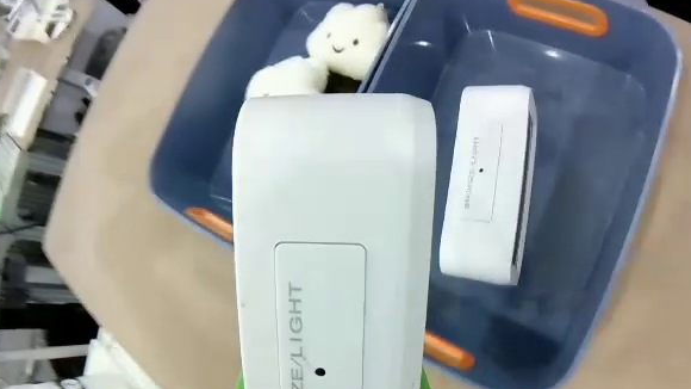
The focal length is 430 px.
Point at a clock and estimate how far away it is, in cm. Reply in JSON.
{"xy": [331, 325], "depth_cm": 9.9}
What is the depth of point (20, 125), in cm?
119.9
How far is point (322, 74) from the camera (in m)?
0.36
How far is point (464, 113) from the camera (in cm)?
27.8
